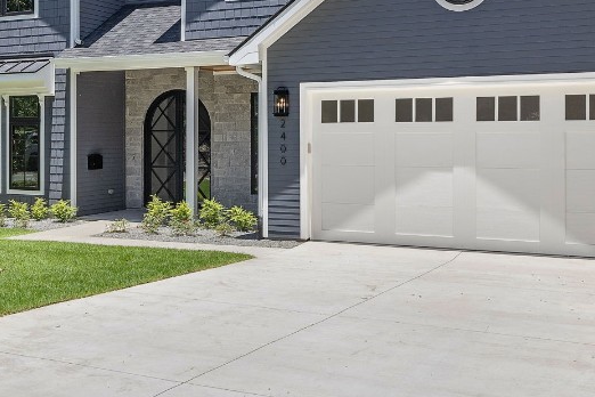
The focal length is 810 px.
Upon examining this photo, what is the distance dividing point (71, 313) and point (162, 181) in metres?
9.54

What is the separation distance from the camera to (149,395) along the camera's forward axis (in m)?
5.61

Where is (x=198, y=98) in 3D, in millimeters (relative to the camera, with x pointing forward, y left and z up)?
(16894, 2083, 2100)

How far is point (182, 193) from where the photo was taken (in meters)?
17.5

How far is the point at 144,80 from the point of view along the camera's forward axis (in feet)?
57.2

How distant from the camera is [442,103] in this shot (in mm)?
12031

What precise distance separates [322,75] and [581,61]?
370 cm

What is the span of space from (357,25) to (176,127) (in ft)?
20.5

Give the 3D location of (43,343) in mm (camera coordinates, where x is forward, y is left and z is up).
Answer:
(6872, 2162, -1234)

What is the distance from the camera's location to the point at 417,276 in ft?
33.7

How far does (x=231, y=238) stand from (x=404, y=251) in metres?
2.93

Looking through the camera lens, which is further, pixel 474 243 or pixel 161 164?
pixel 161 164

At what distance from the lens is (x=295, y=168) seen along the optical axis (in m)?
13.1

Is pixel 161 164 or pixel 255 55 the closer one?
pixel 255 55

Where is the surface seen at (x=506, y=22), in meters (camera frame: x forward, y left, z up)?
(11.40, -2.86, 2.44)

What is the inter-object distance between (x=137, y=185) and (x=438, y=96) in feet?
26.4

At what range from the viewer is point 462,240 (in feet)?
40.0

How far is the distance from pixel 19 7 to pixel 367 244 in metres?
9.45

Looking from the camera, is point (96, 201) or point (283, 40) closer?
point (283, 40)

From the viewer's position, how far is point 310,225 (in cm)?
1315

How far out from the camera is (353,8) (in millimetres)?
12272
